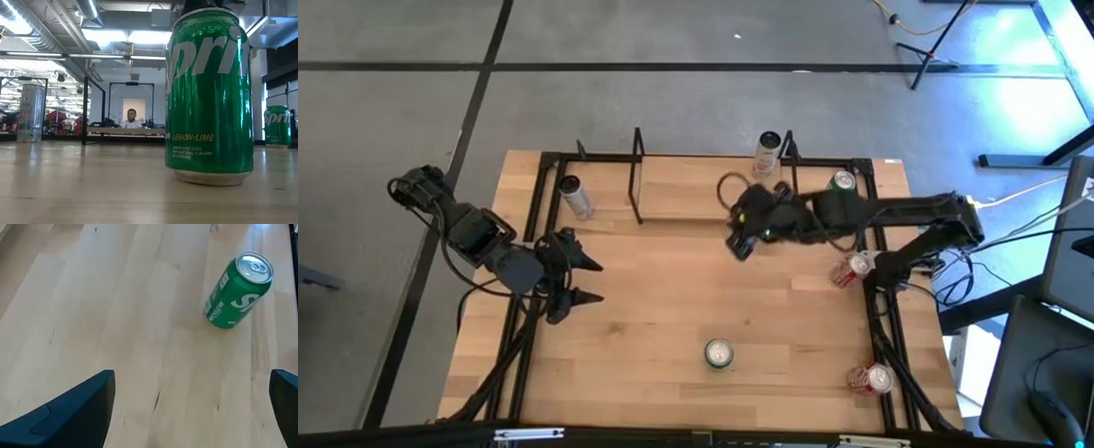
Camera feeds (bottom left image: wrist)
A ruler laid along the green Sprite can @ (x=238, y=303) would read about 0.126 meters.
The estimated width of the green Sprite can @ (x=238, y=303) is 0.062 meters.
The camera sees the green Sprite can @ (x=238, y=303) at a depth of 0.387 meters.
